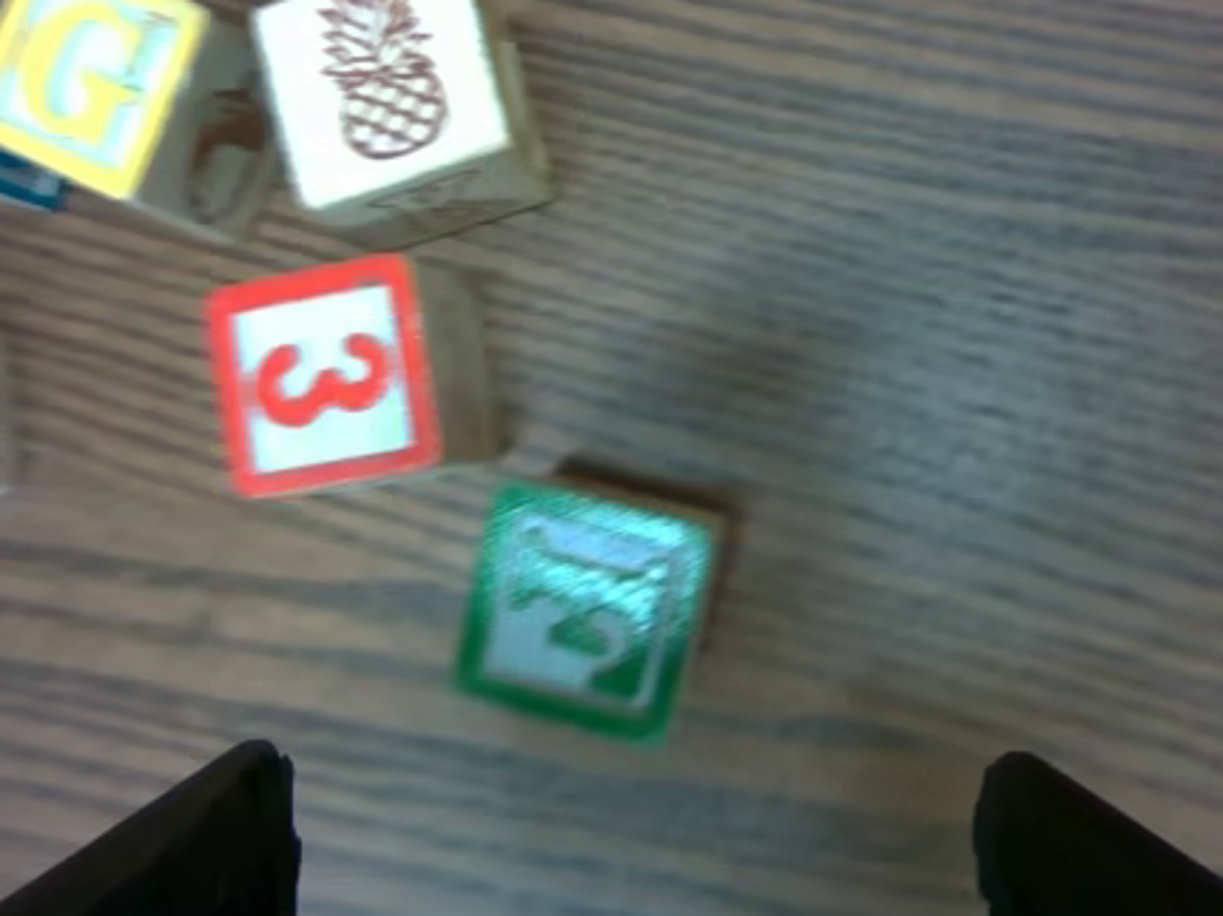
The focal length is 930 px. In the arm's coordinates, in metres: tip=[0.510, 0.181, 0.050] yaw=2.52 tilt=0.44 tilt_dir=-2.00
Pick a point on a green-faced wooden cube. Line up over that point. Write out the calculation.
Green-faced wooden cube: pixel (598, 561)
Spot straight below the gripper: (673, 730)
Offset right in the picture ≈ -0.011 m
Offset up in the picture ≈ 0.022 m
Picture right, in the arm's axes = (cos(yaw), sin(yaw)) = (cos(2.52), sin(2.52)) = (-0.813, 0.582)
Picture up, in the arm's axes = (-sin(yaw), cos(yaw)) = (-0.582, -0.813)
Move = offset right × picture right + offset up × picture up = -0.011 × (-0.813, 0.582) + 0.022 × (-0.582, -0.813) = (-0.004, -0.024) m
New position = tip + move = (0.510, 0.181) + (-0.004, -0.024) = (0.506, 0.157) m
Distance to move = √((-0.004)² + (-0.024)²) = 0.024 m
Lined up to begin with (within 0.02 m)? 0.024 ≥ 0.02, so no
